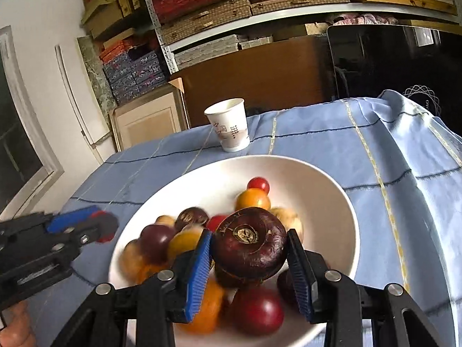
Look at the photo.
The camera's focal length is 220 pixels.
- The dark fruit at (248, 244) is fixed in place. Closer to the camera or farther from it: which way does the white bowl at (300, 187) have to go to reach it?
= closer
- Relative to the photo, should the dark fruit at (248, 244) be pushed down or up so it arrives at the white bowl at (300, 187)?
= up
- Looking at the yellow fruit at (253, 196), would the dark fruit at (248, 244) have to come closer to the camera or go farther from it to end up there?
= farther
